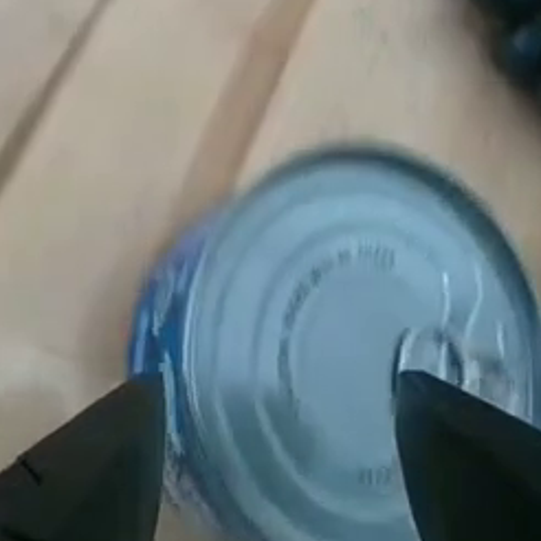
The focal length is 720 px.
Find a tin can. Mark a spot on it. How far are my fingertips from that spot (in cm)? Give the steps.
Where the fingertips would meet: pixel (287, 397), depth ~ 11.0 cm
Tin can: pixel (348, 388), depth ~ 13.0 cm
Ahead = object depth - fingertip depth = 13.0 - 11.0 = 2.0 cm
Right of the fingertips ~ 1.3 cm
Down from the fingertips ~ 0.2 cm
Distance = sqrt(ahead**2 + right**2 + down**2) = sqrt(2.0**2 + 1.3**2 + 0.2**2) = 2.4 cm
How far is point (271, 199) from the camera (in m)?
0.131
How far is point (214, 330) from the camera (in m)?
0.122
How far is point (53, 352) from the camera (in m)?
0.137
